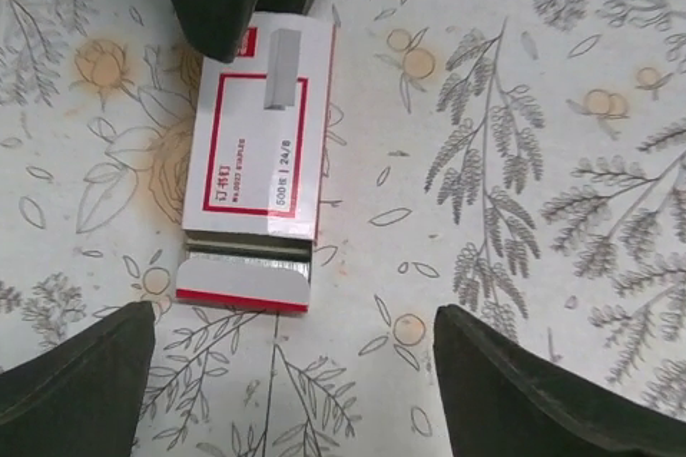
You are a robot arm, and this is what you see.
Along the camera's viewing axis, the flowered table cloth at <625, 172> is 19.3 cm out.
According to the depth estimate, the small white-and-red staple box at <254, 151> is 17.9 cm from the camera.
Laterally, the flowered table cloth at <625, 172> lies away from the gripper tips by 10.3 cm to the right.
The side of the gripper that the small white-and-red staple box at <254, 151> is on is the left.
